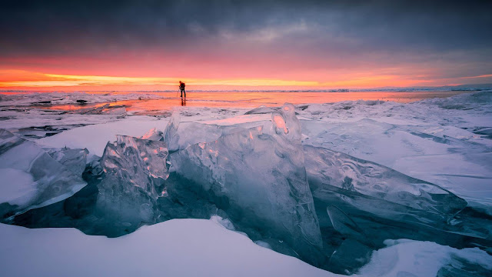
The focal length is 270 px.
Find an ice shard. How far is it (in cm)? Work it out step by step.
Location: (377, 182)
Opposite edges: (305, 161), (462, 208)
Size in the image = √((462 - 305)² + (208 - 161)²) = 164 px
Actual size ≈ 90.0 cm
Depth = focal length · actual size / size in the image = 270 · 90.0 / 164 = 148.2 cm
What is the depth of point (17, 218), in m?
1.314
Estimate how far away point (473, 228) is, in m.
1.325
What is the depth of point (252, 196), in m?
1.377
